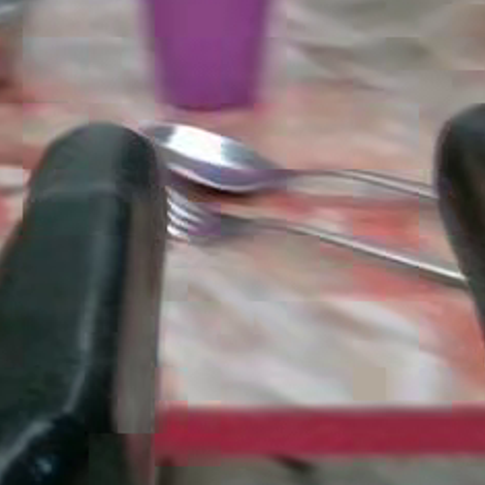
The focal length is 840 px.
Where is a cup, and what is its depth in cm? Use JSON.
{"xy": [228, 42], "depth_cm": 39.3}
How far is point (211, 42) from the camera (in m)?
0.389
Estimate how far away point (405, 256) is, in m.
0.271
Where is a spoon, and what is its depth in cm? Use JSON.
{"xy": [209, 159], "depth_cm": 32.1}
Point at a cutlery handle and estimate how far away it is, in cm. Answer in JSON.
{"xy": [360, 244], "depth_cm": 27.7}
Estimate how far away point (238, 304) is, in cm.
25.0
